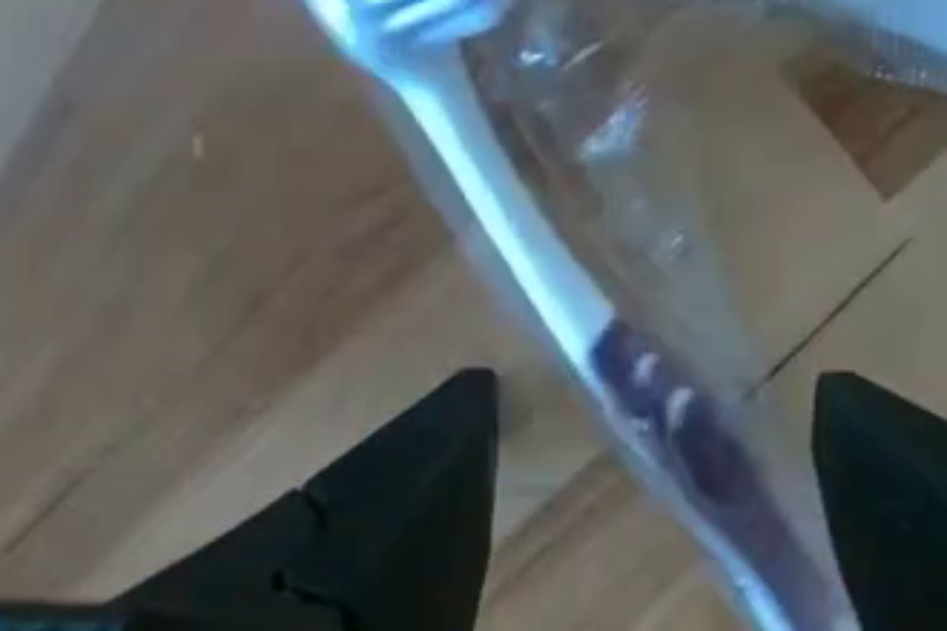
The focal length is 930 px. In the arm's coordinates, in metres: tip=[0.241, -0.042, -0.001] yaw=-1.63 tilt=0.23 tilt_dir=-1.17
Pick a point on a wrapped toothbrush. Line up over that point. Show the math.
Wrapped toothbrush: at (497, 225)
Going straight down, the gripper lands at: (628, 388)
Error right in the picture ≈ -0.016 m
Error up in the picture ≈ 0.022 m
Picture right, in the arm's axes = (cos(yaw), sin(yaw)) = (cos(-1.63), sin(-1.63)) = (-0.059, -0.998)
Picture up, in the arm's axes = (-sin(yaw), cos(yaw)) = (0.998, -0.059)
Move = error right × picture right + error up × picture up = -0.016 × (-0.059, -0.998) + 0.022 × (0.998, -0.059) = (0.023, 0.015) m
Goal = tip + move = (0.241, -0.042) + (0.023, 0.015) = (0.264, -0.027) m
Distance to move = √(0.023² + 0.015²) = 0.027 m
Lined up before the move (within 0.02 m)? 0.027 ≥ 0.02, so no
